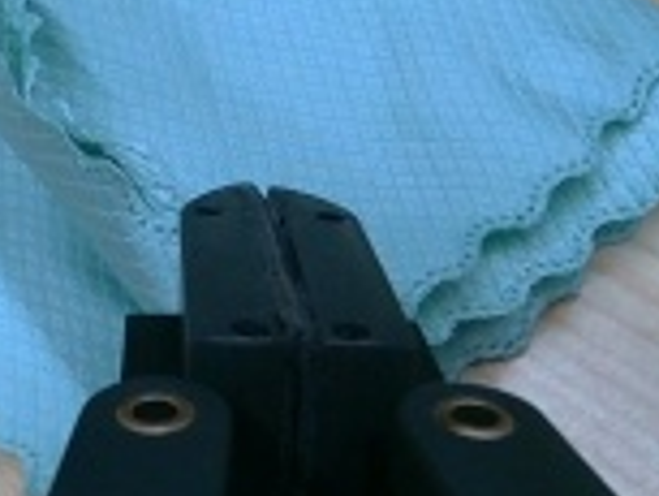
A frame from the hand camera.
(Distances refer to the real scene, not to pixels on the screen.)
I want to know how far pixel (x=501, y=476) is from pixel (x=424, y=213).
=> Approximately 6.6 cm.
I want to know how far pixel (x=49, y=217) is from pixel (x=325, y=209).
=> Approximately 6.3 cm.
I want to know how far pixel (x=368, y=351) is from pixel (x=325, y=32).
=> Approximately 9.2 cm.
